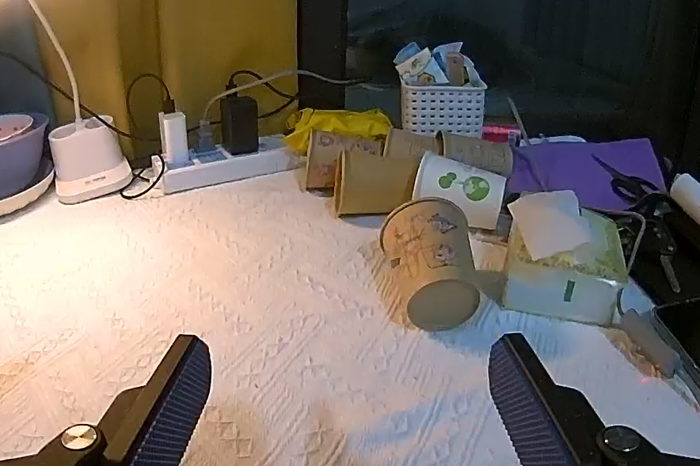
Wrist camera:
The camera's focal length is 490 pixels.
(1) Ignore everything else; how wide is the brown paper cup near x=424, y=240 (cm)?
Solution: roughly 6 centimetres
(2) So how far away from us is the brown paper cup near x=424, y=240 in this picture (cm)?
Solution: roughly 35 centimetres
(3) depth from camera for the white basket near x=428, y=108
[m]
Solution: roughly 0.56 metres
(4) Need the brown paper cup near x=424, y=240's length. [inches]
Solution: roughly 4 inches
